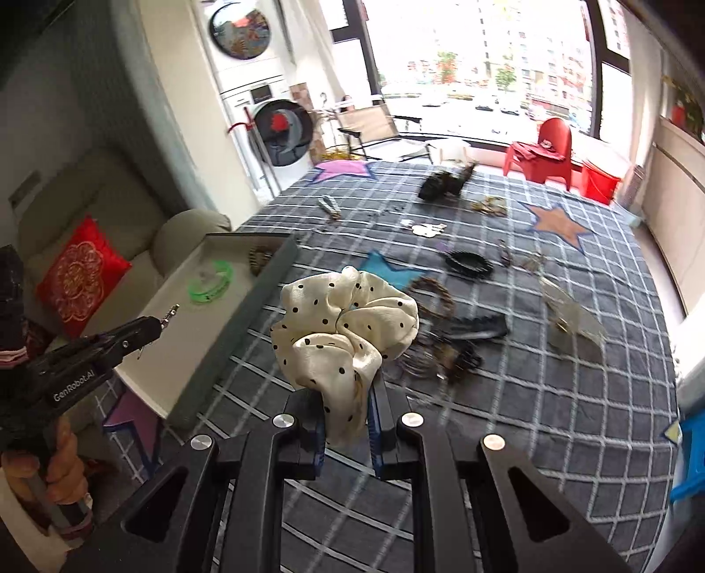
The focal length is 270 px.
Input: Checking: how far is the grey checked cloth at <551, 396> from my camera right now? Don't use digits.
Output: seven inches
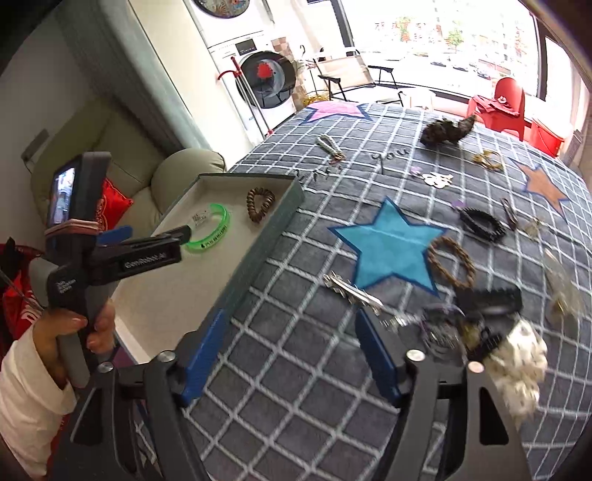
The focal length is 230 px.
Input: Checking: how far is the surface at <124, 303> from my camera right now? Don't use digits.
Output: eleven inches
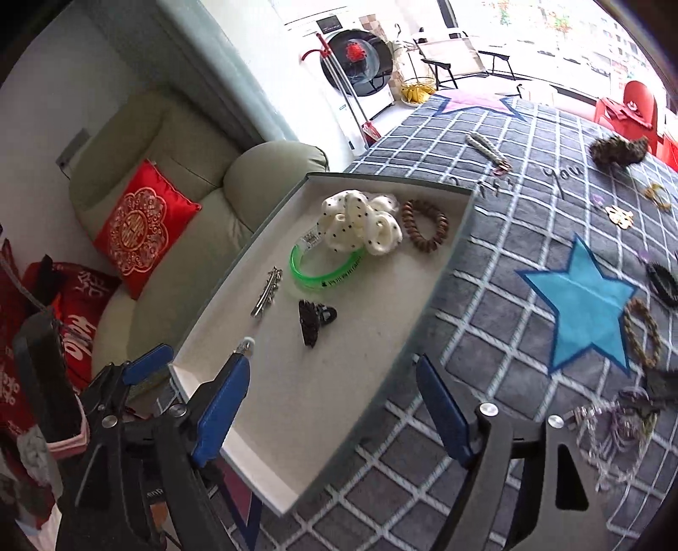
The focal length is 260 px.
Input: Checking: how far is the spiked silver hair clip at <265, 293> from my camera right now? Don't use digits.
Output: ten inches
